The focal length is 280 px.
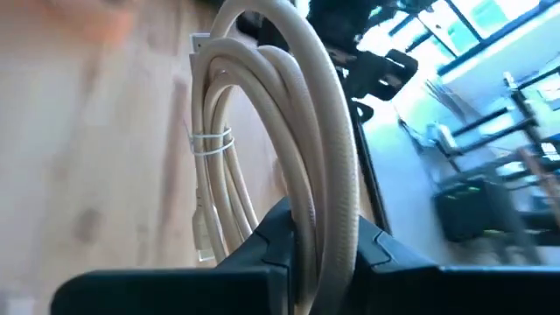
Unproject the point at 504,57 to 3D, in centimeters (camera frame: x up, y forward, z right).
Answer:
(144.0, 398.7, 312.7)

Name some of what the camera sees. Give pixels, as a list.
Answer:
- white tie (210, 143)
- cream HDMI cable coil (289, 114)

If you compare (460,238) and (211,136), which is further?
(460,238)

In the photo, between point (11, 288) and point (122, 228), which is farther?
point (122, 228)

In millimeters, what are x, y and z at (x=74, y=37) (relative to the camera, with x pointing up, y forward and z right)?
(146, 337, -254)

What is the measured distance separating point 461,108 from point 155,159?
4950 millimetres

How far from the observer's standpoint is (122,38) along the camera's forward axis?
0.38 m

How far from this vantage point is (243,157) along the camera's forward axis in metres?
0.42

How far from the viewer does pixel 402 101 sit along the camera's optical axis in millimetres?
3540

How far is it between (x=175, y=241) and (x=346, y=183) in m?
0.29

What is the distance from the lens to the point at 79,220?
26.3 cm

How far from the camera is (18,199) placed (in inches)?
9.56

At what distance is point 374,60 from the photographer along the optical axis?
0.26 m

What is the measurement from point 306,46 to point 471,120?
483.1 centimetres

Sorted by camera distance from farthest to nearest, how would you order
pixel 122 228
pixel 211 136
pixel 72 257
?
pixel 122 228 > pixel 72 257 > pixel 211 136

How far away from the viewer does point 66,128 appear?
290 millimetres

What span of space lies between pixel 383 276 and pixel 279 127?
0.158 feet

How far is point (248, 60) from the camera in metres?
0.09
